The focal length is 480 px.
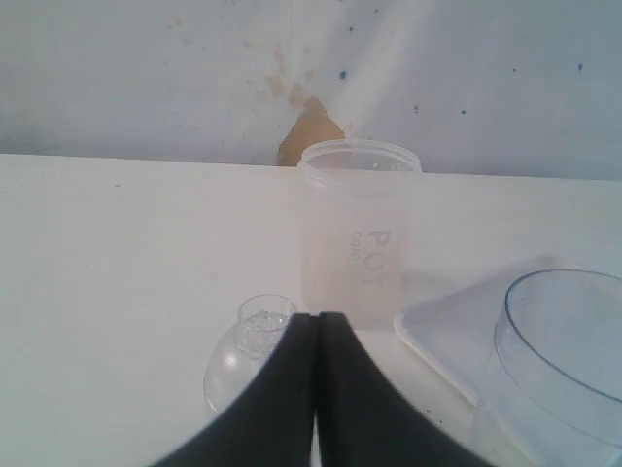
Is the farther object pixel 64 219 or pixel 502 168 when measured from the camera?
pixel 502 168

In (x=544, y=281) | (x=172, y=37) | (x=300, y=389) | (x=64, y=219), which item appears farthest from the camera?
(x=172, y=37)

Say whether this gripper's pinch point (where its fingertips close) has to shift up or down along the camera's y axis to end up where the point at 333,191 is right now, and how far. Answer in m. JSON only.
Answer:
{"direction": "up", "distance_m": 0.047}

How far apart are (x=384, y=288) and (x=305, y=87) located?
36.5 cm

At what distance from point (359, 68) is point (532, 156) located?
285mm

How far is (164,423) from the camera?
12.50 inches

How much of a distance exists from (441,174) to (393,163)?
0.322m

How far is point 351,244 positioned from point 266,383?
11.16 inches

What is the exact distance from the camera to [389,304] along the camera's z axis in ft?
1.354

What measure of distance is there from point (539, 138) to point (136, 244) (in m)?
0.560

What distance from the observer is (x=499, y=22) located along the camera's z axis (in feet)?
2.021

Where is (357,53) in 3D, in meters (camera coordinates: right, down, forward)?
(0.064, -0.211, 0.641)

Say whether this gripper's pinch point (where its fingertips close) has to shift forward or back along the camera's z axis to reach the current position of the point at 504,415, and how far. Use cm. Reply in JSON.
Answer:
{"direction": "forward", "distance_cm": 8.9}

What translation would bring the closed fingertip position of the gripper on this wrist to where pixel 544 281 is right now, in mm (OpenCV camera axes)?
(108, 1, 106)

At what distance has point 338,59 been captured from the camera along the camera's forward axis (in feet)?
2.119

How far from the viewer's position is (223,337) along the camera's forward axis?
39.0cm

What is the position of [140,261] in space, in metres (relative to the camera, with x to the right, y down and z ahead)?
(-0.166, 0.048, 0.472)

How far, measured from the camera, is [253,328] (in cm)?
37.3

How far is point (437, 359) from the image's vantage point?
0.372 m

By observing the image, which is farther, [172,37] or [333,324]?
[172,37]

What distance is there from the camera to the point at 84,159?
678 millimetres

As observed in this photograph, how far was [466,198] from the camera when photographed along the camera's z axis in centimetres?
62.8

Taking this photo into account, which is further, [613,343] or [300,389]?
[613,343]

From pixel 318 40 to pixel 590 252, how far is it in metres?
0.415

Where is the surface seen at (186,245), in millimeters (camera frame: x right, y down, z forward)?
(-129, 35, 500)

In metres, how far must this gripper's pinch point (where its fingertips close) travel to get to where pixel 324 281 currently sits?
0.276

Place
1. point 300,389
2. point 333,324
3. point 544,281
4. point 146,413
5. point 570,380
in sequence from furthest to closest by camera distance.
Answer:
point 146,413, point 544,281, point 570,380, point 333,324, point 300,389
